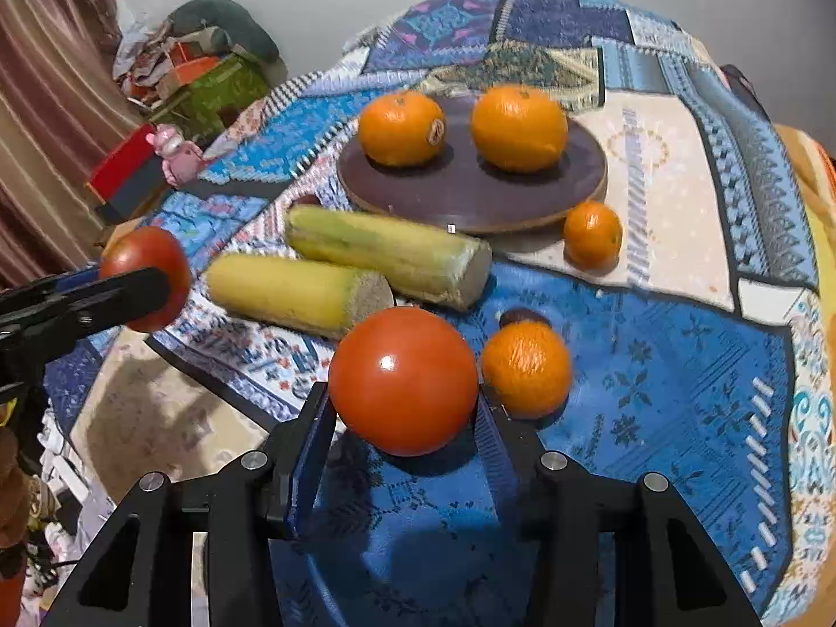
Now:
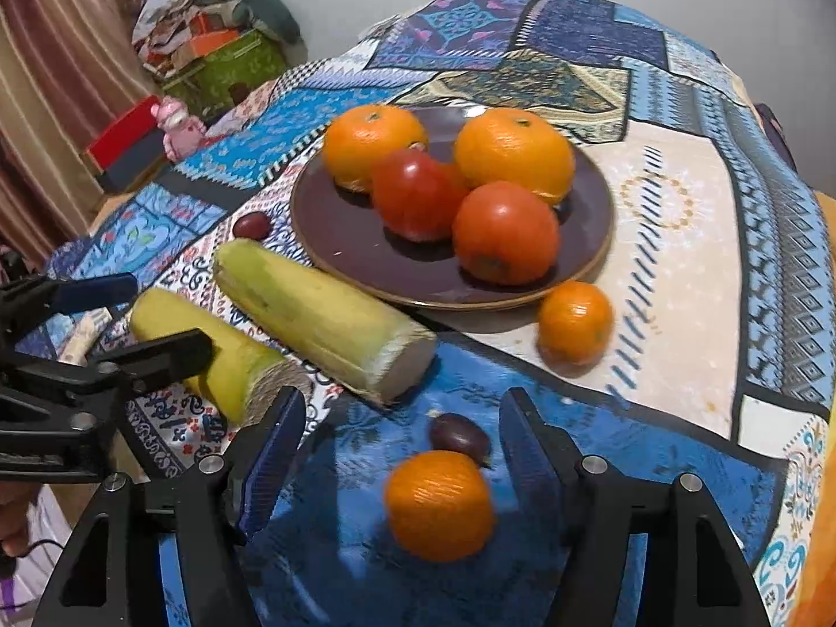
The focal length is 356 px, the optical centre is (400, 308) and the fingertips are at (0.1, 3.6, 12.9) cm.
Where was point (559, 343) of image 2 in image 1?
[585, 249]
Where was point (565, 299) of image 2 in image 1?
[584, 213]
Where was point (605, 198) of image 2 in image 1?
[596, 149]
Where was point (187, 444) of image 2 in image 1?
[282, 380]
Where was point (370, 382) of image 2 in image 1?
[453, 283]
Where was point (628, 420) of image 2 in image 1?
[650, 302]
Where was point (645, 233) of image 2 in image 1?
[632, 173]
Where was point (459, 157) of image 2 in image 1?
[476, 125]
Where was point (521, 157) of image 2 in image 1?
[527, 120]
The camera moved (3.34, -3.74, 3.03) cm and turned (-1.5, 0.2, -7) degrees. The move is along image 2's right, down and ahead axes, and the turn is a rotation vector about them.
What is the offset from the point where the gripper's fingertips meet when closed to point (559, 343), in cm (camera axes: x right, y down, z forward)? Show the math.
Same point in image 1: (585, 249)
Lens distortion: too large to triangulate
Depth by eye ≈ 12.9 cm
Right of the camera ≈ 6.2 cm
Down from the camera ≈ 1.4 cm
Offset = (right, down, depth) − fingertips = (6.2, 1.4, 12.9) − (0.1, 3.6, 12.9) = (6.1, -2.2, 0.0) cm
Is that point where the fingertips would close? no
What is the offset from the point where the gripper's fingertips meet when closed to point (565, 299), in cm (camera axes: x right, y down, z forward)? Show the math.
Same point in image 1: (584, 213)
Lens distortion: too large to triangulate
Depth by eye ≈ 12.9 cm
Right of the camera ≈ 6.5 cm
Down from the camera ≈ -0.3 cm
Offset = (right, down, depth) − fingertips = (6.5, -0.3, 12.9) − (0.1, 3.6, 12.9) = (6.4, -3.9, 0.0) cm
Is that point where the fingertips would close? no
